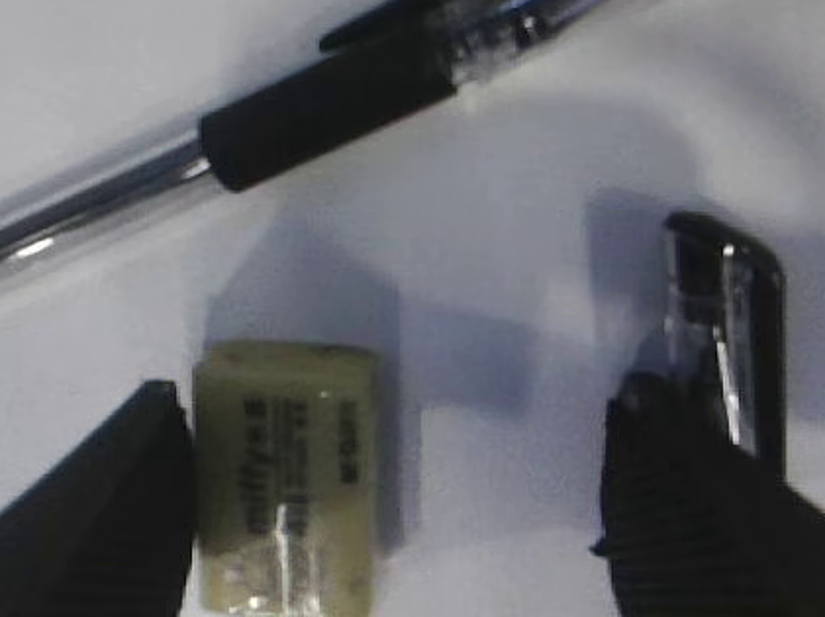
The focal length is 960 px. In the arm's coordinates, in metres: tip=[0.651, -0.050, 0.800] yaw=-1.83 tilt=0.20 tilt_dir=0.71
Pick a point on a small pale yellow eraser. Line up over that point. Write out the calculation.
Small pale yellow eraser: at (292, 482)
Going straight down, the gripper lands at: (393, 405)
Gap right in the image ≈ -0.012 m
Gap up in the image ≈ -0.006 m
Image right, in the arm's axes = (cos(yaw), sin(yaw)) = (cos(-1.83), sin(-1.83)) = (-0.256, -0.967)
Image up, in the arm's axes = (-sin(yaw), cos(yaw)) = (0.967, -0.256)
Move = gap right × image right + gap up × image up = -0.012 × (-0.256, -0.967) + (-0.006) × (0.967, -0.256) = (-0.003, 0.013) m
Target = tip + move = (0.651, -0.050) + (-0.003, 0.013) = (0.648, -0.037) m
Length of the move = √((-0.003)² + 0.013²) = 0.013 m
Lined up before the move (within 0.02 m)? 0.013 < 0.02, so yes
